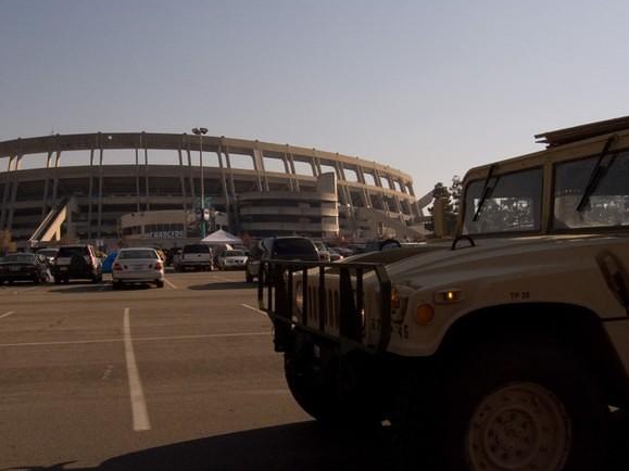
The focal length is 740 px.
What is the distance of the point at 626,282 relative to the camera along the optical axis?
3805mm

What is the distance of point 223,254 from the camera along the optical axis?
4751 centimetres

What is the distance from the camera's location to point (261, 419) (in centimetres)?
630

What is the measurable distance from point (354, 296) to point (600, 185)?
163 centimetres

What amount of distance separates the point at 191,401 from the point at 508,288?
4233 mm

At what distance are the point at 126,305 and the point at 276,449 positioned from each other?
1383 cm

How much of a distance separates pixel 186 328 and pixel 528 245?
9.82 meters

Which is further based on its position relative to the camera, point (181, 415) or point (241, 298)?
point (241, 298)

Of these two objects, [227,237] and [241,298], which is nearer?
[241,298]

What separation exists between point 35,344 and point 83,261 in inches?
826

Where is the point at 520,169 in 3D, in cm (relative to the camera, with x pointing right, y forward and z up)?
(141, 523, 45)

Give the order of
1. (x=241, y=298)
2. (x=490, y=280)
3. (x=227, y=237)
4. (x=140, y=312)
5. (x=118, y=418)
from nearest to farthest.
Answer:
1. (x=490, y=280)
2. (x=118, y=418)
3. (x=140, y=312)
4. (x=241, y=298)
5. (x=227, y=237)

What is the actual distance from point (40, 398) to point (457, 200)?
445 centimetres

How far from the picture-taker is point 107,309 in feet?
56.7

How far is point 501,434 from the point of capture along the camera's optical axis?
372cm

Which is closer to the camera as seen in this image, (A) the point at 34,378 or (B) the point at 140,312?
(A) the point at 34,378

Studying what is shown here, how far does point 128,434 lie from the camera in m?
5.85

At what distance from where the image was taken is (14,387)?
25.5ft

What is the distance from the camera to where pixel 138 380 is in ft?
26.8

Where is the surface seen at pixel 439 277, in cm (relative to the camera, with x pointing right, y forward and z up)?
(62, 375, -21)

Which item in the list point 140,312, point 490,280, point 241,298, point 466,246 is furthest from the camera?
point 241,298

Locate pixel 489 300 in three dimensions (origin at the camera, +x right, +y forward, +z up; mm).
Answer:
(833, 3613, -310)

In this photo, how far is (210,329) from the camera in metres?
12.8
